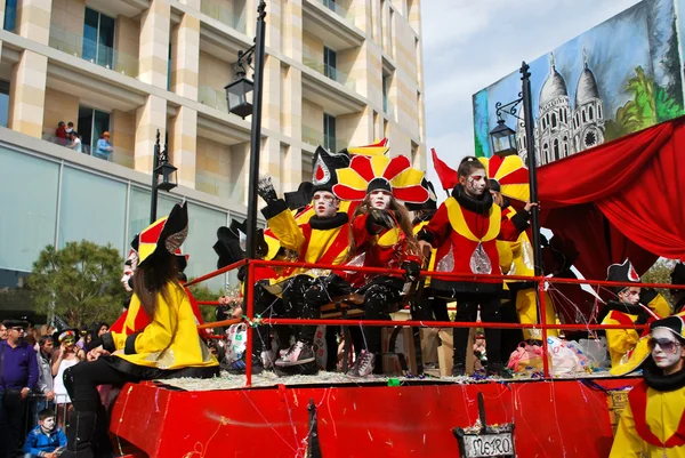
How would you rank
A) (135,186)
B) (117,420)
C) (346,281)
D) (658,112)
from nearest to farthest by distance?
(117,420), (346,281), (658,112), (135,186)

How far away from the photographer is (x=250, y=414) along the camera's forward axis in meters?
3.96

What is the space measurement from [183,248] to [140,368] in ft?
55.9

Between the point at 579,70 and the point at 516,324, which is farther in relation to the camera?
the point at 579,70

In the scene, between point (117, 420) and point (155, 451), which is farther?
point (117, 420)

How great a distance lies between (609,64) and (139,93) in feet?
48.1

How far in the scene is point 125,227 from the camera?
1958 cm

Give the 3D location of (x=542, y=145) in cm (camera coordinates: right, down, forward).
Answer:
(321, -133, 1085)

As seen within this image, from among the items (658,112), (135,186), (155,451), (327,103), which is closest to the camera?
(155,451)

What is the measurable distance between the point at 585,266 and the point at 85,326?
1039cm

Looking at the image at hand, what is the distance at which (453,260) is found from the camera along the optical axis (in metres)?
5.94

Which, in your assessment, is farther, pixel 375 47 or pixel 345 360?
pixel 375 47

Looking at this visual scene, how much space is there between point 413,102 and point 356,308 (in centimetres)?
3016

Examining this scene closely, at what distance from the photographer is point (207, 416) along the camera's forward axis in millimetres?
3850

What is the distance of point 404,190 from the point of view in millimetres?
7172

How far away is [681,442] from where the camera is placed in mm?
4465

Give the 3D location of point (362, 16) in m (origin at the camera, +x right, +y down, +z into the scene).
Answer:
(0.90, -9.54, 30.45)

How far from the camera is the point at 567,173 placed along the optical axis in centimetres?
791

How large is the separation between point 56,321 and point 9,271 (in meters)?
3.19

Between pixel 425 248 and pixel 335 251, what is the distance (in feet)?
2.73

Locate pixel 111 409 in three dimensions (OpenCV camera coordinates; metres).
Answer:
(-1.77, 1.38, 5.19)

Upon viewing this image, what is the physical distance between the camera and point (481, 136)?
11.8 m

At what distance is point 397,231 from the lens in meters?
5.79
